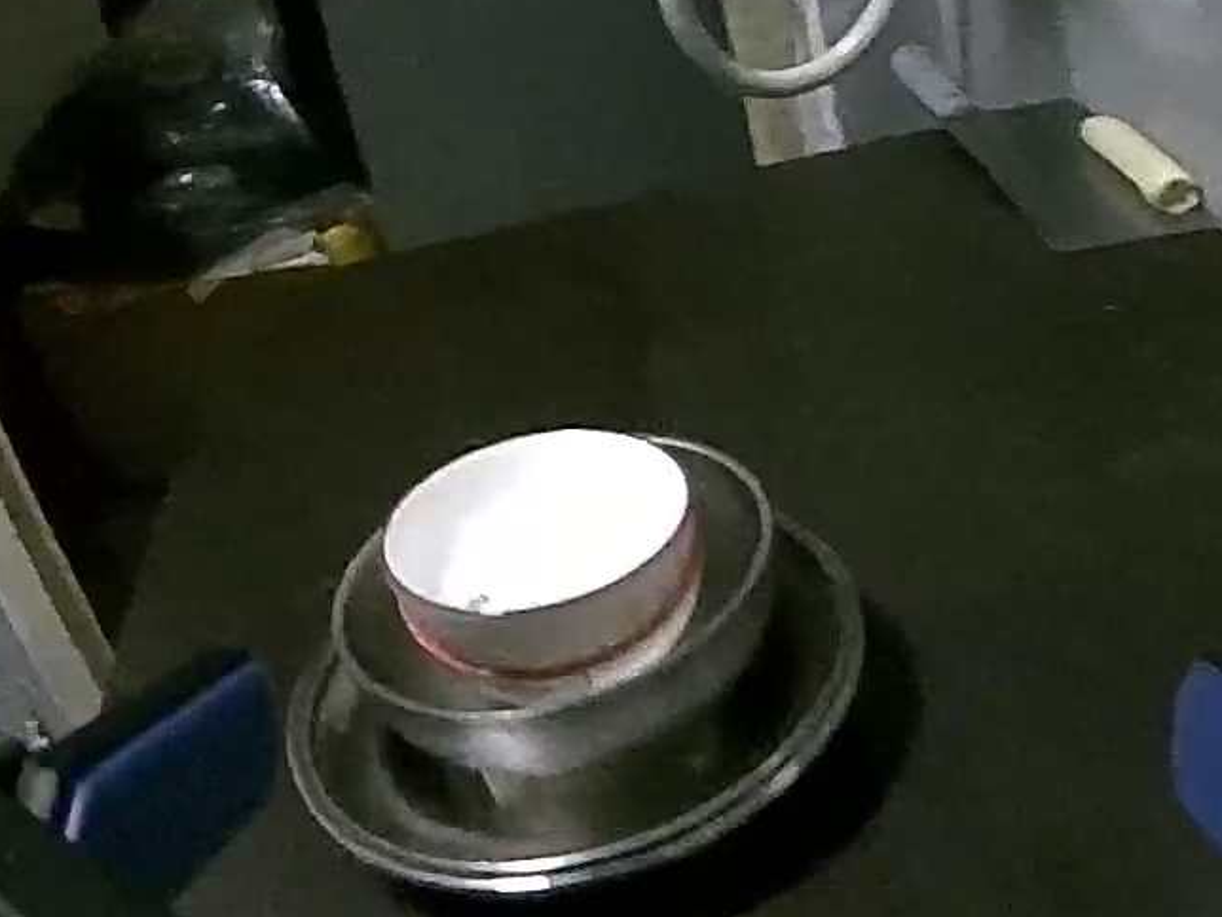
the white bowl at (534, 551) depth estimate = 0.369 metres.
width across the white bowl at (534, 551) = 0.083 metres.
